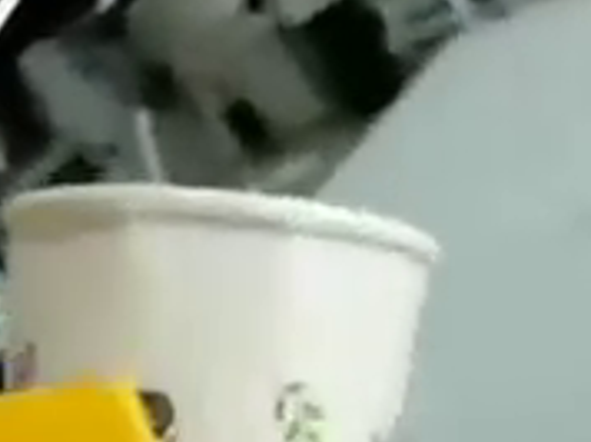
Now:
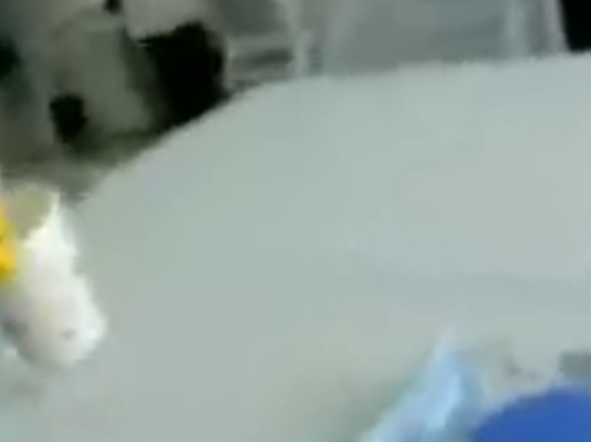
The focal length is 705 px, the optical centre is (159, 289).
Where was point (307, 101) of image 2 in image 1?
[512, 45]
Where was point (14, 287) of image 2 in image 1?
hidden
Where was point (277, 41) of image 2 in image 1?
out of view
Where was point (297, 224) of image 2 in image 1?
[573, 182]
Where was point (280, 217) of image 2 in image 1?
[551, 179]
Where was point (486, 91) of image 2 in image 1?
out of view
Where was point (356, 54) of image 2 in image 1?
out of view
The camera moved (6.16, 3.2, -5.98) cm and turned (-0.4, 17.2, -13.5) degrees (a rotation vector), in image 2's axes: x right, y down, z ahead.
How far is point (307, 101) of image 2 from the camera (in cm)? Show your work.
In image 1: (512, 45)
Lens distortion: too large to triangulate
Depth ≈ 103.0 cm
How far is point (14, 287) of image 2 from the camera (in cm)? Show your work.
In image 1: hidden, so can't triangulate
Depth ≈ 32.6 cm
